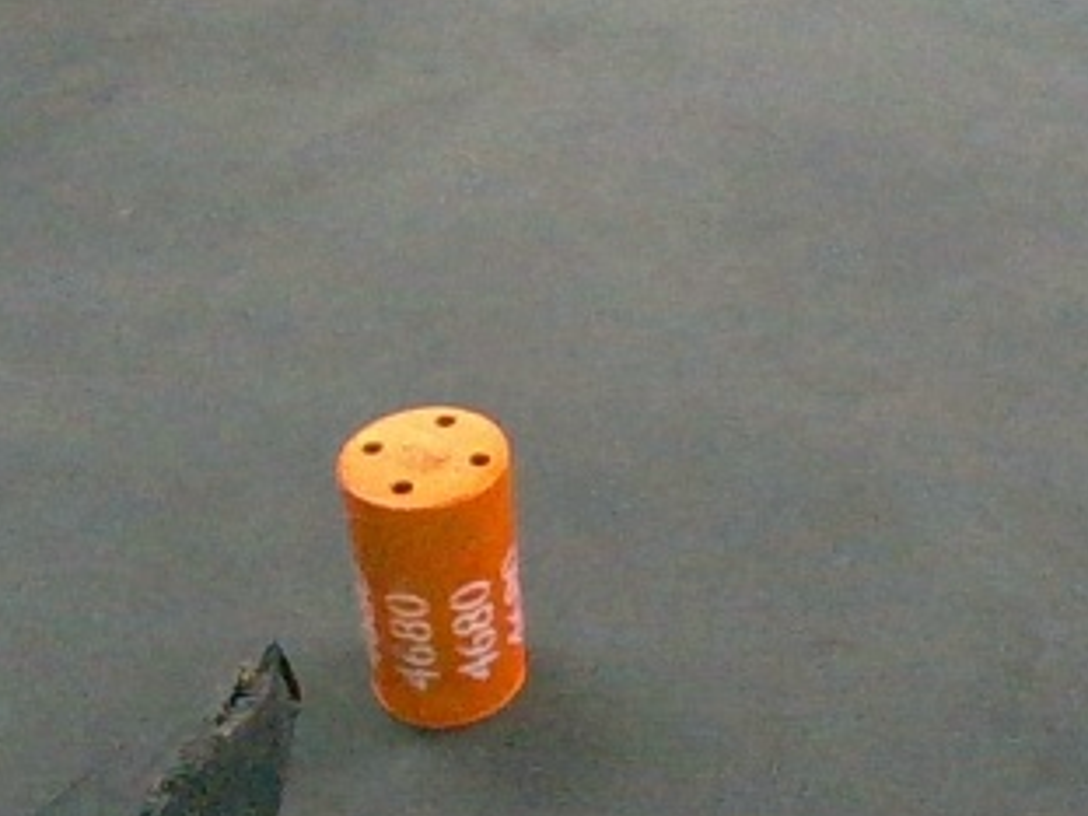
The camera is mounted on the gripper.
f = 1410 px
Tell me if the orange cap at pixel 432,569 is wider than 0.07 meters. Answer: No
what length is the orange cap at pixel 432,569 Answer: ~0.092 meters
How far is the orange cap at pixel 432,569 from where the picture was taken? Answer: ~0.367 meters
